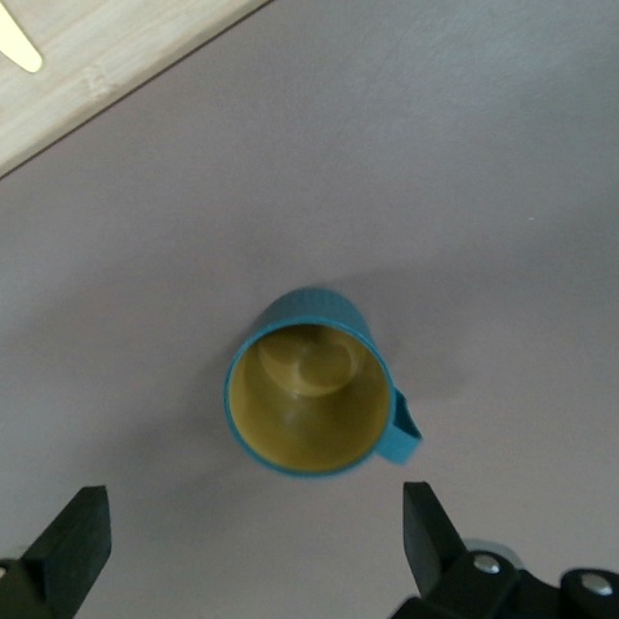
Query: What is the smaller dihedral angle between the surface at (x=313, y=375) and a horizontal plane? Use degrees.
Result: 3
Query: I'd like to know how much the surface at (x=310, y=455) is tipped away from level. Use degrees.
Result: 86
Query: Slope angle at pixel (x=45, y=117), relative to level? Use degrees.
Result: 7
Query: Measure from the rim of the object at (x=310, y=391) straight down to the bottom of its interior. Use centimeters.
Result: 10
